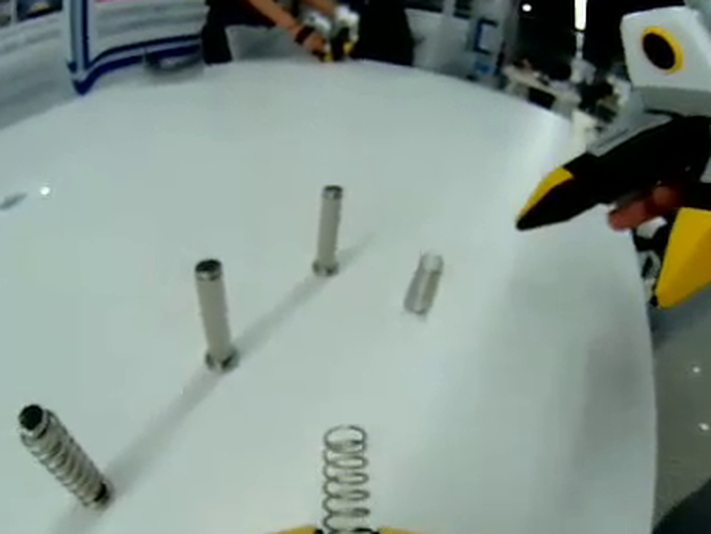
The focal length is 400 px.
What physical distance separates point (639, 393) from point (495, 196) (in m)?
0.26

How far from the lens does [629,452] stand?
0.17 metres

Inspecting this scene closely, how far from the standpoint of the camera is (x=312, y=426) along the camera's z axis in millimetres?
162

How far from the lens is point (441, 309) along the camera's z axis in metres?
0.24

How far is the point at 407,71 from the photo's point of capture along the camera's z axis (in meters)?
1.41

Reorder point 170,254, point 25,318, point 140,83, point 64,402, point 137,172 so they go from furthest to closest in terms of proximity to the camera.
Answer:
point 140,83
point 137,172
point 170,254
point 25,318
point 64,402

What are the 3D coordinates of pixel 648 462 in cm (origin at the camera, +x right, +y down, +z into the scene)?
(17.3, 10.1, 16.1)

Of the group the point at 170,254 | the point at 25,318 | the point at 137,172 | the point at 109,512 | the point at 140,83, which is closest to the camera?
the point at 109,512

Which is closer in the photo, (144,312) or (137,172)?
(144,312)

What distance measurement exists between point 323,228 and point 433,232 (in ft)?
0.40

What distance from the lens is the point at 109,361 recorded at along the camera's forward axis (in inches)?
6.78

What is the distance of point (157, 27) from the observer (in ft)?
6.04

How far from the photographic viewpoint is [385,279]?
25.8 centimetres

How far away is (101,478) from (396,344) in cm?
16.0

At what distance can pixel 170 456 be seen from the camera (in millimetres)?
138

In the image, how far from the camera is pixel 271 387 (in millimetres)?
176

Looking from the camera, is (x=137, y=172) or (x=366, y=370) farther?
(x=137, y=172)

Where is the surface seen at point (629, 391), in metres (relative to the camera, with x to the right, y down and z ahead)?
(0.182, 0.071, 0.205)

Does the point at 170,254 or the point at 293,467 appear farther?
the point at 170,254

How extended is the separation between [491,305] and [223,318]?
0.17 m

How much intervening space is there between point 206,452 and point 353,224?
20.9 centimetres

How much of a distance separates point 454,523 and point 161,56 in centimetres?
263.4

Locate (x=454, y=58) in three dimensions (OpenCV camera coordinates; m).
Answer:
(0.692, -1.499, 2.475)
